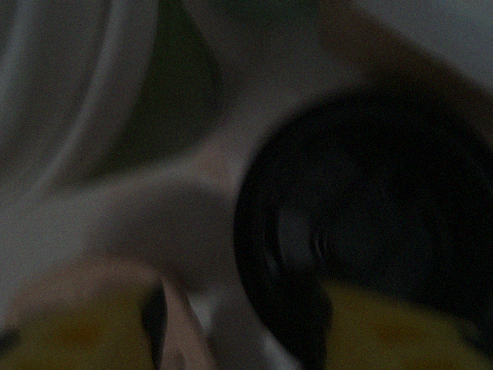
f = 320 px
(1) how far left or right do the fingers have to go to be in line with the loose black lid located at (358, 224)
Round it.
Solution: Right: 2 inches.
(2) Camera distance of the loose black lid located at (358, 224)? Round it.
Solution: 5 inches.
